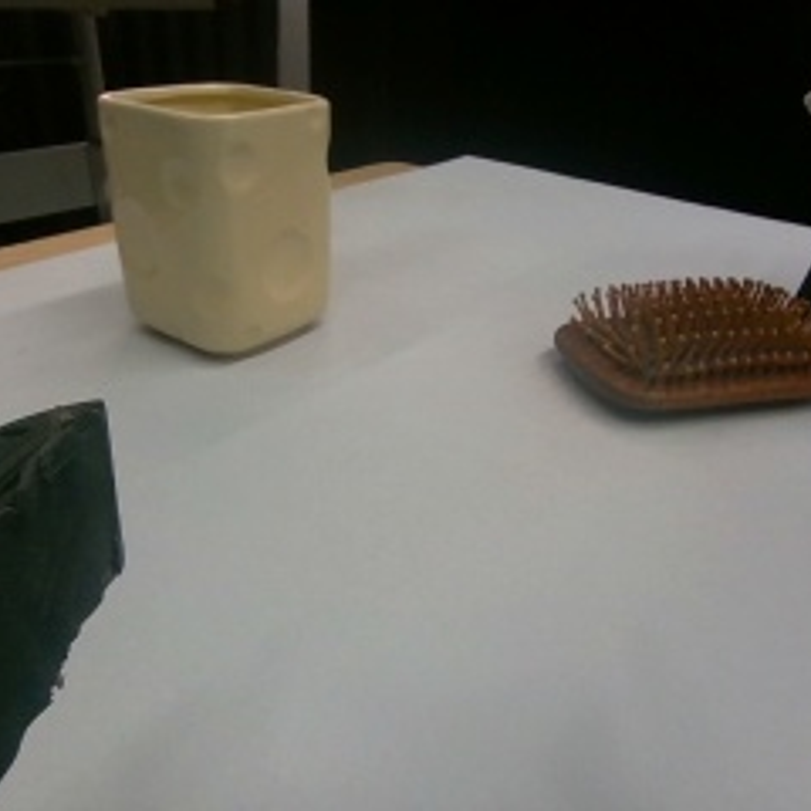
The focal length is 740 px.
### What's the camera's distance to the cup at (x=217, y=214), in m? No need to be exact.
Somewhere near 0.31 m.

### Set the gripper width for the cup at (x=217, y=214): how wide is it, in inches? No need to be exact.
I'd put it at 4 in.

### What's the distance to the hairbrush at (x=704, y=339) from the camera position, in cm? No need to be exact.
It's 32 cm away.

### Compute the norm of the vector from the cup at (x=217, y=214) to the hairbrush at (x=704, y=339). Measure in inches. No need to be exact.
They're about 9 in apart.

